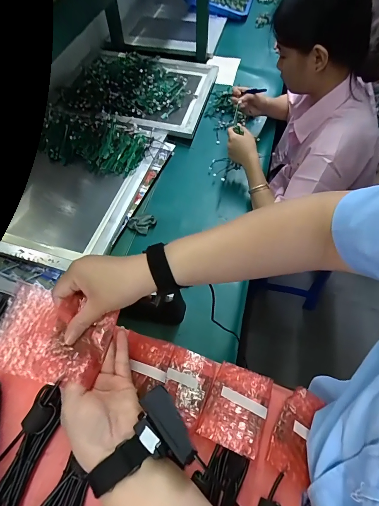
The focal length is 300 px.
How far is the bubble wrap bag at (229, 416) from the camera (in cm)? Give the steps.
Edges: (250, 371), (224, 447)
True size ≈ 9.9 cm
Size in pixels = √((250 - 224)² + (447 - 371)²) = 80 px
Depth = focal length · true size / size in pixels = 300 · 9.9 / 80 = 37.1 cm
